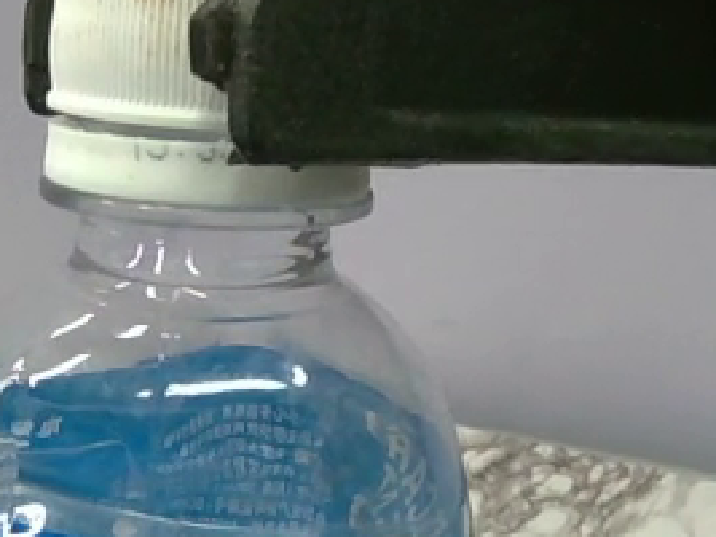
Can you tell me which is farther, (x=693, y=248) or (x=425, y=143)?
(x=693, y=248)

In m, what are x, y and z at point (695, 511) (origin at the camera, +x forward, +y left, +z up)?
(0.806, -0.253, -0.184)

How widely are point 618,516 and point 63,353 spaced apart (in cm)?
77.1

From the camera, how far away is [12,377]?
0.093 meters

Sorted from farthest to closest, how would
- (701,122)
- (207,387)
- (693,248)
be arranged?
(693,248) → (701,122) → (207,387)

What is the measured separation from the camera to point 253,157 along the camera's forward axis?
91mm

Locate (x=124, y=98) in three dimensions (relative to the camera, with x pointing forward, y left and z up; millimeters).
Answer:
(92, 20, 15)

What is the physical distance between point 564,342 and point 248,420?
0.825 metres

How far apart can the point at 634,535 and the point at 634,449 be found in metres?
0.134

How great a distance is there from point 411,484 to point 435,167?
30.82 inches

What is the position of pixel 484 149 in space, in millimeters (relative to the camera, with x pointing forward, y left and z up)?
(105, -12, 11)

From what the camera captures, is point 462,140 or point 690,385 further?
point 690,385

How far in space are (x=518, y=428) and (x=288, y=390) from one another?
2.910 feet

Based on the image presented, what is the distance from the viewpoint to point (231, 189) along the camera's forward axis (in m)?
0.094

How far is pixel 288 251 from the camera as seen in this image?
100mm

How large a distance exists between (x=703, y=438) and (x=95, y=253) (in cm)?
84.7

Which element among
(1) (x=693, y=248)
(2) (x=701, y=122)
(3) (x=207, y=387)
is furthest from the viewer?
(1) (x=693, y=248)

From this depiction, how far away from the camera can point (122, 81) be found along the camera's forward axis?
3.62 inches

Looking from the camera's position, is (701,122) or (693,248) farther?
(693,248)

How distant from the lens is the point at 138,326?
96 mm

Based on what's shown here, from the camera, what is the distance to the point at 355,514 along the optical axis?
0.091 m

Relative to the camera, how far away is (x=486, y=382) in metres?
0.952

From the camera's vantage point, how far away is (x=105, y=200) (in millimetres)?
95
